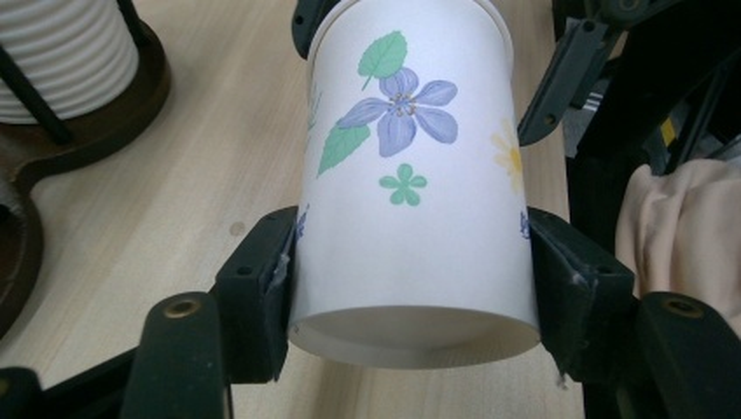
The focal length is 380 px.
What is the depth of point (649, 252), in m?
0.227
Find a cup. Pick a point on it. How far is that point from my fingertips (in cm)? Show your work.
Where the fingertips would meet: pixel (403, 234), depth ≈ 11.4 cm
Cup: pixel (415, 288), depth ≈ 6.1 cm
Forward = object depth − fingertip depth = 6.1 − 11.4 = -5.3 cm
Right of the fingertips ≈ -0.3 cm
Down from the fingertips ≈ 0.5 cm
Total distance = √(forward² + right² + down²) = √((-5.3)² + (-0.3)² + 0.5²) = 5.3 cm
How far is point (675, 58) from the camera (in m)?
0.321
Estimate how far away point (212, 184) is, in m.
0.169
